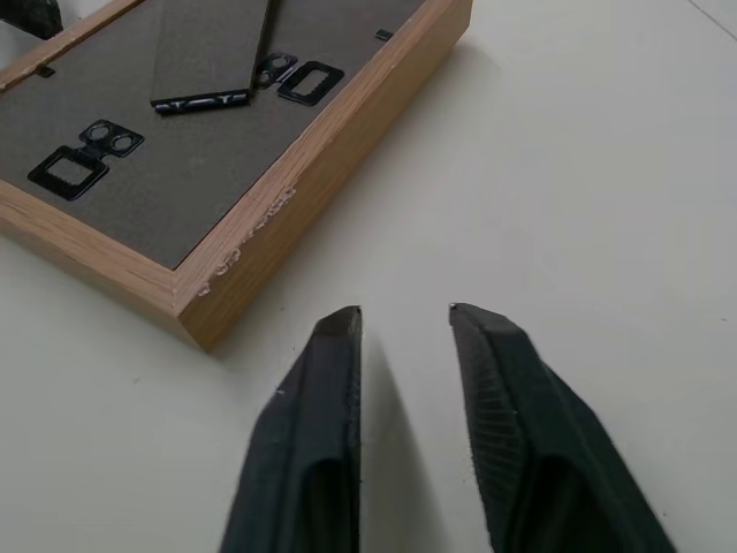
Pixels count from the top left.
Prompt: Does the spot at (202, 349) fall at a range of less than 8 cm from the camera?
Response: no

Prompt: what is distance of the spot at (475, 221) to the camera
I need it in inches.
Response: About 5.4 in.

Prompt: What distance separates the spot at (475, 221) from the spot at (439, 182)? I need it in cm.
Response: It comes to 1.9 cm.

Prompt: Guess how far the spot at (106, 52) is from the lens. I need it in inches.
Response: 6.2 in or so.

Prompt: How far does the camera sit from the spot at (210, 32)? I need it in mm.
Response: Approximately 153 mm.

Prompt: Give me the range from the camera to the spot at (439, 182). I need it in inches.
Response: The camera is 5.8 in from the spot at (439, 182).

